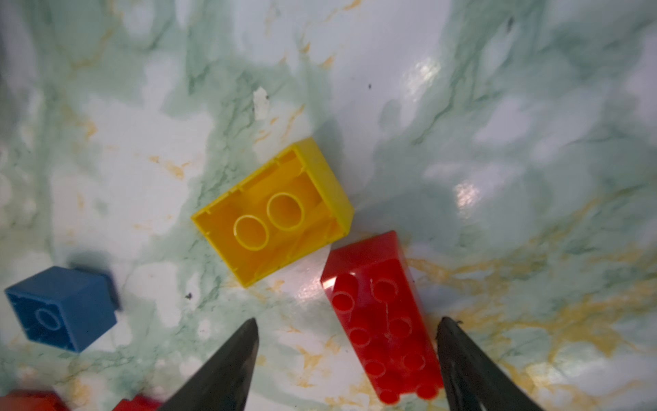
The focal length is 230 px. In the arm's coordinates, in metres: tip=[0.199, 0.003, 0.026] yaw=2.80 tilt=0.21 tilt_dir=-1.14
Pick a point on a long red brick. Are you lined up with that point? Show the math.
Long red brick: at (384, 320)
Where the gripper would land: (342, 331)
Error right in the image: about 0.016 m
Error up in the image: about 0.010 m
Image right, in the arm's axes = (cos(yaw), sin(yaw)) = (cos(2.80), sin(2.80)) = (-0.942, 0.335)
Image up, in the arm's axes = (-sin(yaw), cos(yaw)) = (-0.335, -0.942)
Move = error right * image right + error up * image up = 0.016 * (-0.942, 0.335) + 0.010 * (-0.335, -0.942) = (-0.018, -0.004) m
Target = tip + move = (0.199, 0.003) + (-0.018, -0.004) = (0.181, -0.001) m
Length of the move = sqrt((-0.018)^2 + (-0.004)^2) = 0.018 m
Lined up (within 0.02 m)? 0.018 < 0.02, so yes
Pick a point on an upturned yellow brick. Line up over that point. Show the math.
Upturned yellow brick: at (274, 216)
Where the gripper would land: (342, 331)
Error right in the image: about -0.023 m
Error up in the image: about 0.047 m
Image right, in the arm's axes = (cos(yaw), sin(yaw)) = (cos(2.80), sin(2.80)) = (-0.942, 0.335)
Image up, in the arm's axes = (-sin(yaw), cos(yaw)) = (-0.335, -0.942)
Move = error right * image right + error up * image up = -0.023 * (-0.942, 0.335) + 0.047 * (-0.335, -0.942) = (0.006, -0.052) m
Target = tip + move = (0.199, 0.003) + (0.006, -0.052) = (0.205, -0.049) m
Length of the move = sqrt(0.006^2 + (-0.052)^2) = 0.052 m
Already lined up (within 0.02 m)? 0.052 >= 0.02, so no
